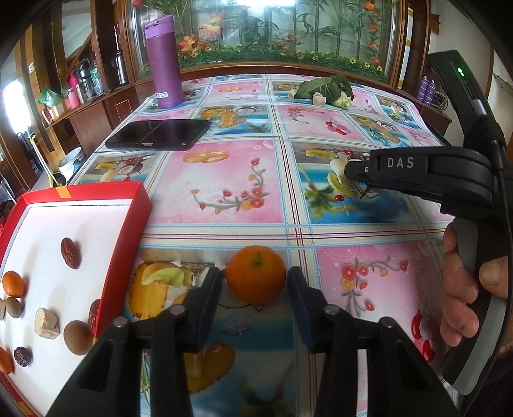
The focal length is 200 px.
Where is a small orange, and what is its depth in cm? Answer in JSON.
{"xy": [255, 274], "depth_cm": 10.4}
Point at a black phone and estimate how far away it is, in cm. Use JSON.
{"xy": [159, 135], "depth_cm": 23.6}
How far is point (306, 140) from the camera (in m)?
0.235
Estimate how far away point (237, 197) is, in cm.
17.4
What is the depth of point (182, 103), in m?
0.359
